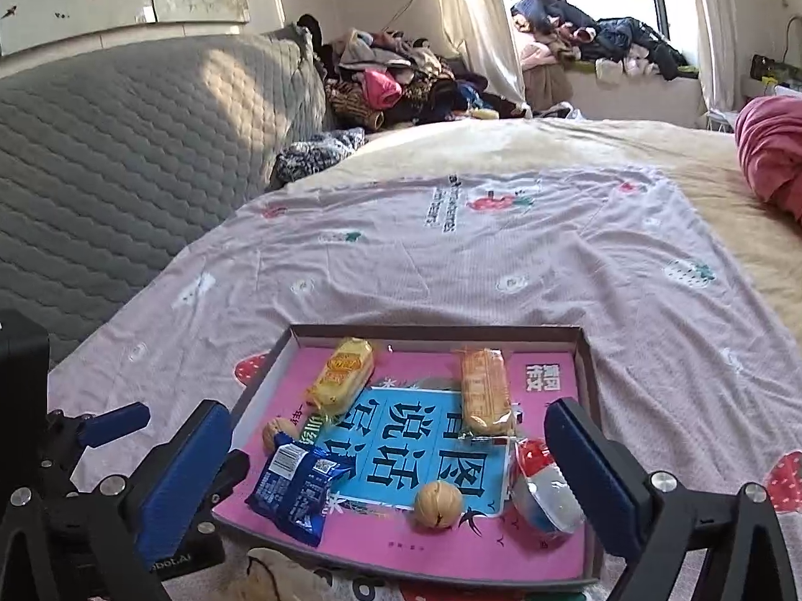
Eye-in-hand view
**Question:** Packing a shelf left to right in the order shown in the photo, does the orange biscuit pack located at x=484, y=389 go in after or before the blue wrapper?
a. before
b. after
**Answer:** b

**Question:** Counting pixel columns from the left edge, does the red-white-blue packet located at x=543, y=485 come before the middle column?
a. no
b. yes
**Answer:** a

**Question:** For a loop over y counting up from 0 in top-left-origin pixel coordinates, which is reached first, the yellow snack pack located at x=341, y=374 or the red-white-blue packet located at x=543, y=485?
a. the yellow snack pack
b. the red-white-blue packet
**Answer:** a

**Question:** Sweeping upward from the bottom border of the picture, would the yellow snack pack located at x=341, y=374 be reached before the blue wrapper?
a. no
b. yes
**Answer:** a

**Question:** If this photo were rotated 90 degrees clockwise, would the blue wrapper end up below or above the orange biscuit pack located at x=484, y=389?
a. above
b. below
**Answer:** a

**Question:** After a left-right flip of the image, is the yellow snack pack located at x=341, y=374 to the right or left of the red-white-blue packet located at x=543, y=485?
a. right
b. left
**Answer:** a

